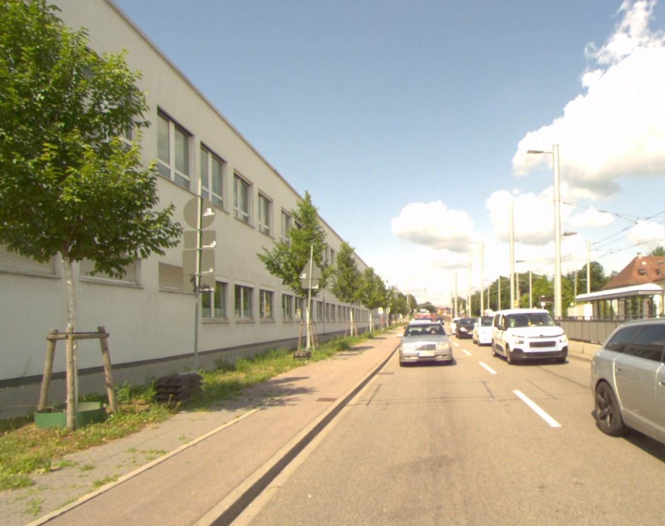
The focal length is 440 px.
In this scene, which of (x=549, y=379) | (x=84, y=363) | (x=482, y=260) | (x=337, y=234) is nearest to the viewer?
(x=549, y=379)

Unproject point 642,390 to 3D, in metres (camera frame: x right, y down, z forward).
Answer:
(3.14, 1.26, 3.82)

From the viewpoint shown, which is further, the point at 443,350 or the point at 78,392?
the point at 443,350

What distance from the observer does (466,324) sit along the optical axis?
96.4 ft

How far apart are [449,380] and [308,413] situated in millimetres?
4853

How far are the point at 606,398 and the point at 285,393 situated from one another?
664 centimetres

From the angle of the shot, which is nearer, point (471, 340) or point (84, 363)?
point (84, 363)

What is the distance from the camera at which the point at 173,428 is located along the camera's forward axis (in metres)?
6.68

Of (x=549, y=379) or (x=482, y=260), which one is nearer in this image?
(x=549, y=379)

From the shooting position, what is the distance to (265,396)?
30.2 feet

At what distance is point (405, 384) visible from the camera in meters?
10.9

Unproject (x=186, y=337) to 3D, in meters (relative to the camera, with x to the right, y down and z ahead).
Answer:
(-4.88, 2.69, 16.85)

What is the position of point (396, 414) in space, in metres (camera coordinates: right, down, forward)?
(1.15, 2.65, 7.45)

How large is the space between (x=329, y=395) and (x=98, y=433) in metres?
4.11

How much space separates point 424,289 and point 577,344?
4820 centimetres

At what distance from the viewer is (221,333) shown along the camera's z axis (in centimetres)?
1951

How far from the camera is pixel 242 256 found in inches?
869

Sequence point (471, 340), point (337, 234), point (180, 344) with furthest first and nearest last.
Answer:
point (337, 234) > point (471, 340) > point (180, 344)

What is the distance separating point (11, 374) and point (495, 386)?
10126mm

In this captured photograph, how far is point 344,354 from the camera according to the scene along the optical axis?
61.4 feet

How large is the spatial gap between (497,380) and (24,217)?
9331 mm

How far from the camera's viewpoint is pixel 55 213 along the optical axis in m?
6.00

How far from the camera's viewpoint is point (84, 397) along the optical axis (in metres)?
9.76
